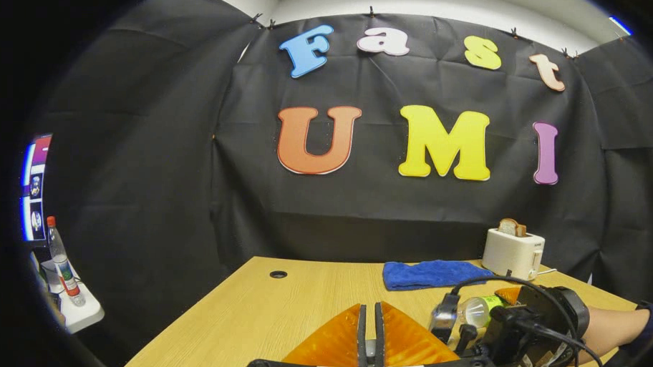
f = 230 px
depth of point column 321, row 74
approximately 864 millimeters
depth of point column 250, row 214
approximately 815 millimeters
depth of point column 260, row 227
approximately 805 millimeters
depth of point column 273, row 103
approximately 864 millimeters
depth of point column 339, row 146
approximately 801 millimeters
